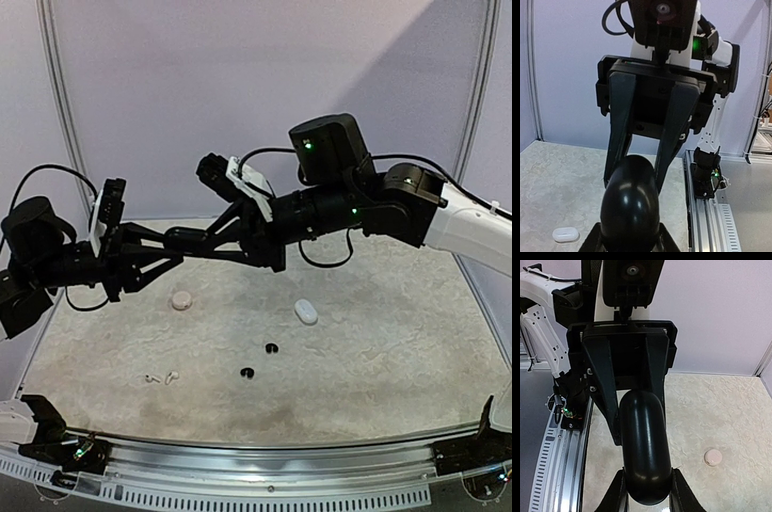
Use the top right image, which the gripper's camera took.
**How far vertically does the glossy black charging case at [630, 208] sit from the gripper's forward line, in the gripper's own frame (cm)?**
up by 3.1

